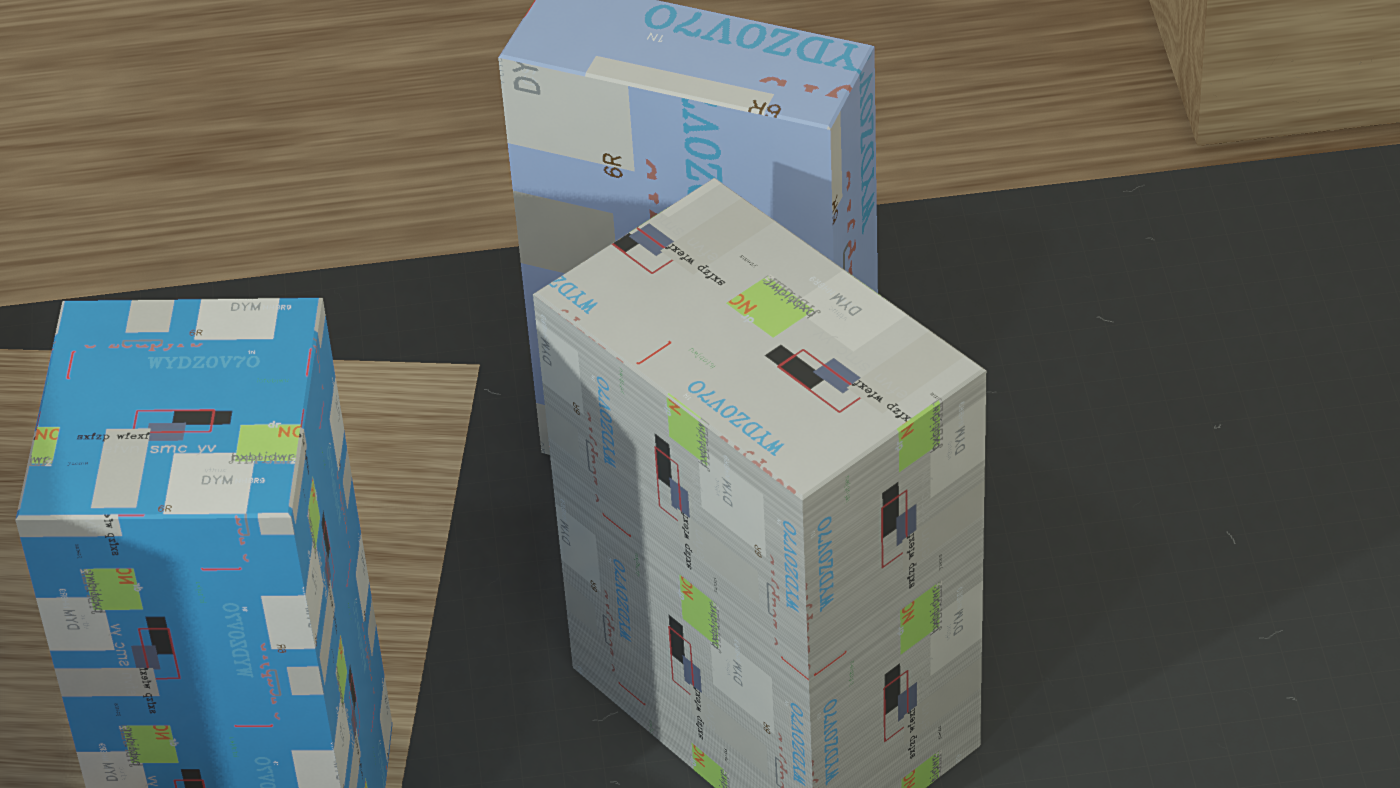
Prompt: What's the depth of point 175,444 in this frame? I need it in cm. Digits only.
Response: 92.1

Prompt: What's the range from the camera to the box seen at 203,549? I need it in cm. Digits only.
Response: 91.2

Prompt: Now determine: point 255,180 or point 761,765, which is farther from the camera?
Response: point 255,180

